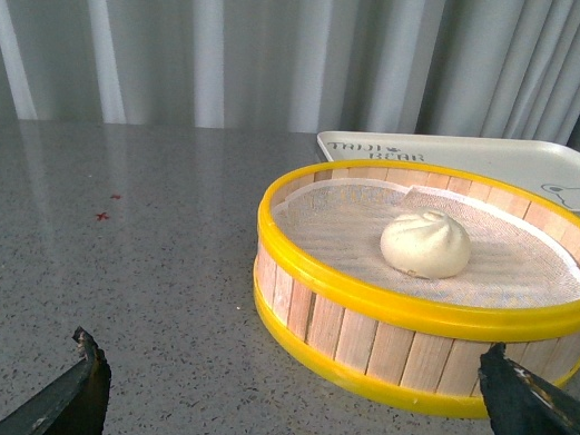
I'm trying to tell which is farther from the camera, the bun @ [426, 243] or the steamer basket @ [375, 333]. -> The bun.
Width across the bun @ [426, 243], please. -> About 5.8 cm.
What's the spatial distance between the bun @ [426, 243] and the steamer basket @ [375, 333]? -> About 9.6 cm.
